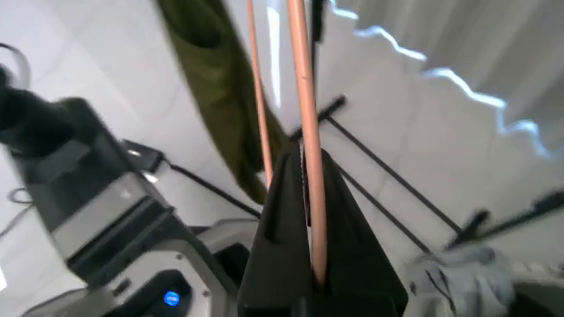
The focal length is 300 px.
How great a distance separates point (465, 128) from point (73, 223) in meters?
1.40

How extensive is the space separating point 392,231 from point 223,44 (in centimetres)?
92.5

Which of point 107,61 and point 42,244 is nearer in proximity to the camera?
point 42,244

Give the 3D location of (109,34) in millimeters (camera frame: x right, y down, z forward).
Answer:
(-994, -717, 1672)

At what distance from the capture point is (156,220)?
0.41 metres

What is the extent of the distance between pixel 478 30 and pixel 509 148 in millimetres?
495

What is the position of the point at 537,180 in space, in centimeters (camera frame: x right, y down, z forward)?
(99.2, 8.5, 114.4)

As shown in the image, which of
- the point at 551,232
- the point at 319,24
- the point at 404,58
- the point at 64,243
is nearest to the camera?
the point at 64,243

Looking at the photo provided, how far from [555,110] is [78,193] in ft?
4.93

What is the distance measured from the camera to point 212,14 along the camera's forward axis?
0.43 m

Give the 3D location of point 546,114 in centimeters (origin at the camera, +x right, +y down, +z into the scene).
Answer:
(101.8, -16.8, 113.7)

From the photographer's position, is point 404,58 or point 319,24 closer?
point 319,24

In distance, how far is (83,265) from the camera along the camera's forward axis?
1.243ft

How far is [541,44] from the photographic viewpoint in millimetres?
1026

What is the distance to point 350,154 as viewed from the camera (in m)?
1.25

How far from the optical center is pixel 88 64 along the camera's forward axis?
5.160 feet

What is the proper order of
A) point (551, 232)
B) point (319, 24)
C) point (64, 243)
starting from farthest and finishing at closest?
point (551, 232)
point (319, 24)
point (64, 243)

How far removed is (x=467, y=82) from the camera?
4.384 ft

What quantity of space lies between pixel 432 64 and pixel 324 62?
501 millimetres

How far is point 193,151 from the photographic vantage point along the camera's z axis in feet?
4.25

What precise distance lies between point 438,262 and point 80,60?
1893mm

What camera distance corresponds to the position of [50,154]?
44.0 centimetres

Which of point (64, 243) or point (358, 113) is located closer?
point (64, 243)
